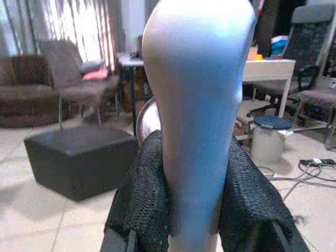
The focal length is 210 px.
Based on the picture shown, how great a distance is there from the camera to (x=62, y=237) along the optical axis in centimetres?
88.6

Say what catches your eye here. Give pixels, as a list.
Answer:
- broom handle (197,105)

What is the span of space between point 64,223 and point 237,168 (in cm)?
108.5

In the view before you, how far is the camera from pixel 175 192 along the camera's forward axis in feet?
0.214

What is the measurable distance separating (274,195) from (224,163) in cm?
2.0

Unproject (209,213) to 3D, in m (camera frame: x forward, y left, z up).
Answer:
(0.066, -0.012, -0.027)

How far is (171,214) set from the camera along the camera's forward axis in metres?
0.070

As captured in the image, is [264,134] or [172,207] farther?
[264,134]

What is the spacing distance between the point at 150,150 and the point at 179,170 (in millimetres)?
15

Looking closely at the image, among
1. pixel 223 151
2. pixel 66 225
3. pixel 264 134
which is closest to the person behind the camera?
pixel 223 151

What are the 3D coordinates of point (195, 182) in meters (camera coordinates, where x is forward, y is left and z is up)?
(0.061, -0.007, -0.016)

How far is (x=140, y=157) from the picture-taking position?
0.237 feet

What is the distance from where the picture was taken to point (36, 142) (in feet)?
3.399

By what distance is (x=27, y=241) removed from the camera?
0.870m

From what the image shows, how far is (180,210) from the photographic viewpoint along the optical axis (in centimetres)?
6.7

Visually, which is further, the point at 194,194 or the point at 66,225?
the point at 66,225

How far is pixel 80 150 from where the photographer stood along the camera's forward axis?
0.972 meters
